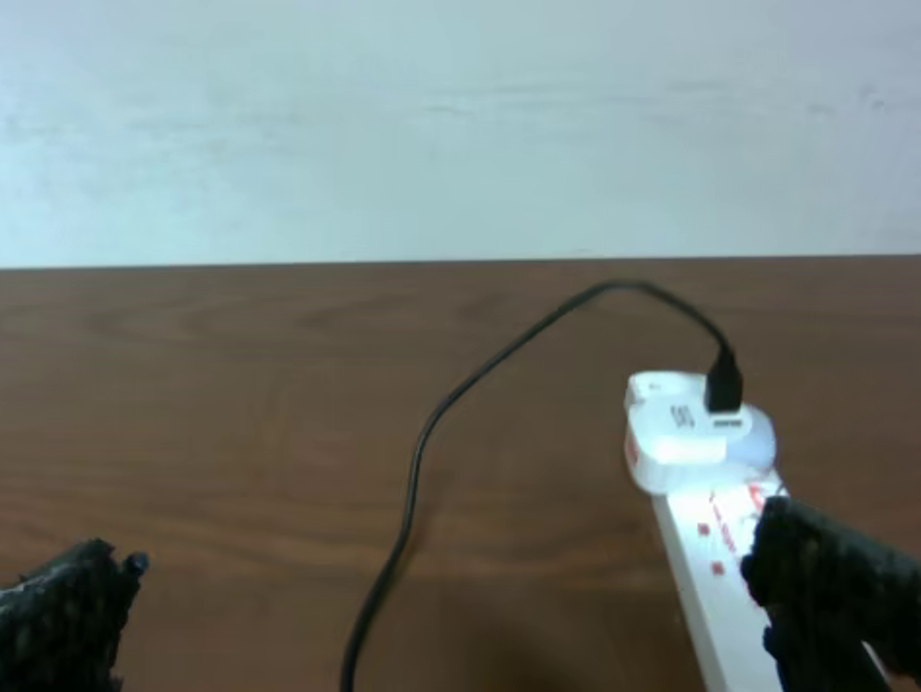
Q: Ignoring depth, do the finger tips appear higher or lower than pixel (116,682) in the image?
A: Higher.
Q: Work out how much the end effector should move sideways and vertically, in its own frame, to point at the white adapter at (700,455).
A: Right 14.0 cm, then down 10.5 cm.
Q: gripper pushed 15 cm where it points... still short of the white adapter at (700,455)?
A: Yep.
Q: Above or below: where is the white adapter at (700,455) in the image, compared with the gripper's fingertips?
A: Above.
